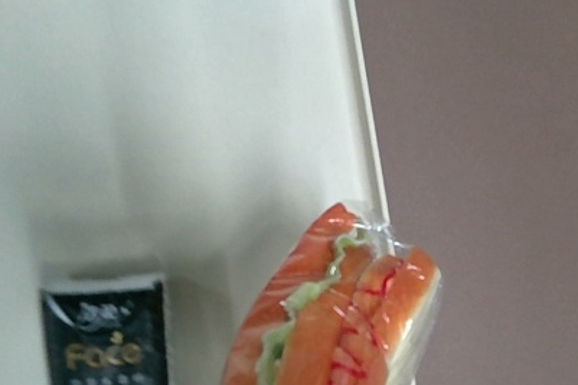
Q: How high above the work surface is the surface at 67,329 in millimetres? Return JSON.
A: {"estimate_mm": 29}
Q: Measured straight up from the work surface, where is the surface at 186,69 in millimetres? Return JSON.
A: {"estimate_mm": 0}
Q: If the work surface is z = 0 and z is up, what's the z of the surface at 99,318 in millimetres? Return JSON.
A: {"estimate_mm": 29}
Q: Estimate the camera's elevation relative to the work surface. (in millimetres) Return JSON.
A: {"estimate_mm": 295}
